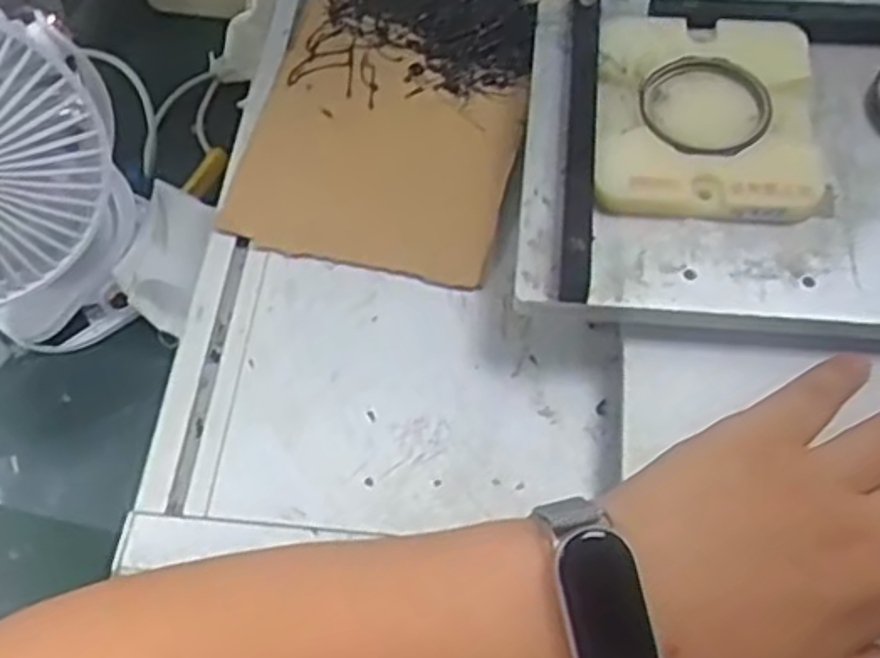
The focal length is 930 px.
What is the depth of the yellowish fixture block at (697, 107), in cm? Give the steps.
Endpoints: (594, 160), (825, 160)
Actual span ≈ 8.3 cm
Apparent span = 825 - 594 = 231 px
Distance from the camera = focal length * actual span / apparent span = 930 * 8.3 / 231 = 33.4 cm
